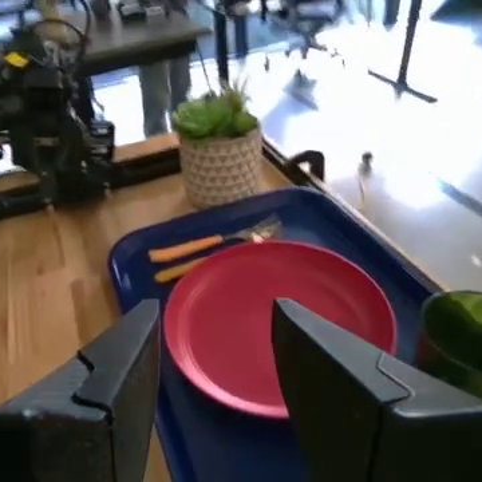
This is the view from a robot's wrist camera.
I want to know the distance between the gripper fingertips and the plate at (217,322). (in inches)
16.6 inches.
